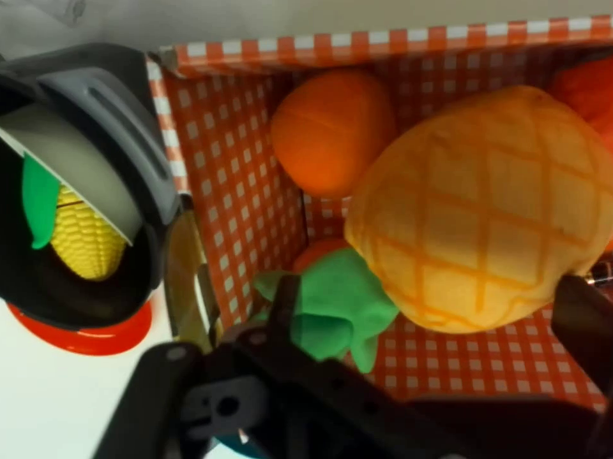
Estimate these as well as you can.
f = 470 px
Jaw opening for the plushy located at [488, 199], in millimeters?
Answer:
90 mm
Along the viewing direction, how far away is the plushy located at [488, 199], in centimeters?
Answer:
14.6 cm
